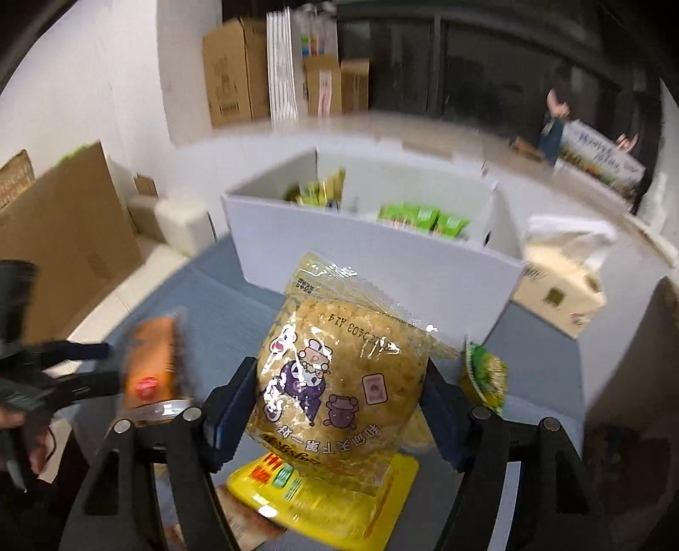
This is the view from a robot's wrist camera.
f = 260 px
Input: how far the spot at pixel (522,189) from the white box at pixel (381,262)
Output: 31 centimeters.
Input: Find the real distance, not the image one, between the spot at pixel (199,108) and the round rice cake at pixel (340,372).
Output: 103 centimeters.
